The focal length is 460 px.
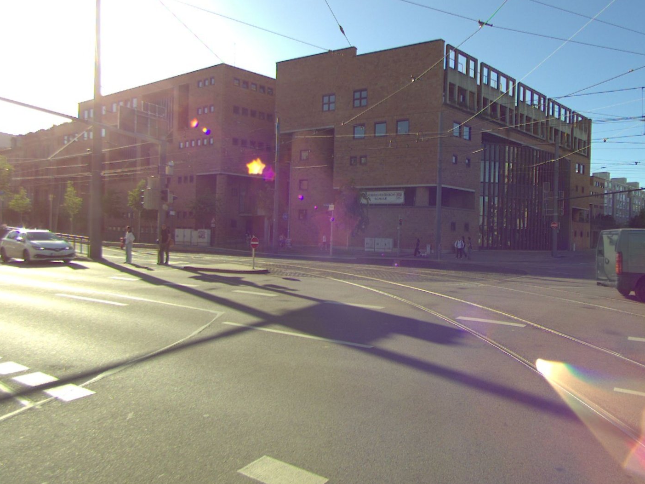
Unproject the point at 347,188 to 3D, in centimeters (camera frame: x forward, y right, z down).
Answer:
(4206, 239, -473)

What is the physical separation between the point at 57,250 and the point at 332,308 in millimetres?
17239

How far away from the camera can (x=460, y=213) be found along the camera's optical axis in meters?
45.9

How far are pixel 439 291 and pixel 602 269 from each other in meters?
4.55

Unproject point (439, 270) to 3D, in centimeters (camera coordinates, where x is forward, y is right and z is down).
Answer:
(1954, 510, 121)

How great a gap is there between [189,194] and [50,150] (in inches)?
1524

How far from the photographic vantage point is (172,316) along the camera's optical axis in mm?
8529

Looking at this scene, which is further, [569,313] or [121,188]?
[121,188]

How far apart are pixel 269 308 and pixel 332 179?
44347 mm

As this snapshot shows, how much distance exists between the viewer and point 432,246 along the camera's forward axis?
143 feet

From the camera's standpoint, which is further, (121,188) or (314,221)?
(121,188)

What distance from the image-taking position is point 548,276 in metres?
17.1

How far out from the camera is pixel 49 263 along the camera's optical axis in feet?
71.5

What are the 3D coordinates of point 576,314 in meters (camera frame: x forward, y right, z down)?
(8.45, 4.92, 1.37)

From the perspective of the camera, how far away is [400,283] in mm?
13922

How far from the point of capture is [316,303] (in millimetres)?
9871

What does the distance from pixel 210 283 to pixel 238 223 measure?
4900 cm

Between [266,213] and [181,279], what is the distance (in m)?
34.9

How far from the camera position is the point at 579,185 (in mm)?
65026

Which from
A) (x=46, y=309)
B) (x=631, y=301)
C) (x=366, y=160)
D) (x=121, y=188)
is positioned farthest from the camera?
(x=121, y=188)

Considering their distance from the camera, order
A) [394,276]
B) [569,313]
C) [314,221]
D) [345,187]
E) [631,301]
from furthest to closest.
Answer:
[314,221] → [345,187] → [394,276] → [631,301] → [569,313]

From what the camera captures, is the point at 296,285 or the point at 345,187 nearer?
the point at 296,285

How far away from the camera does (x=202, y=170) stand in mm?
58299
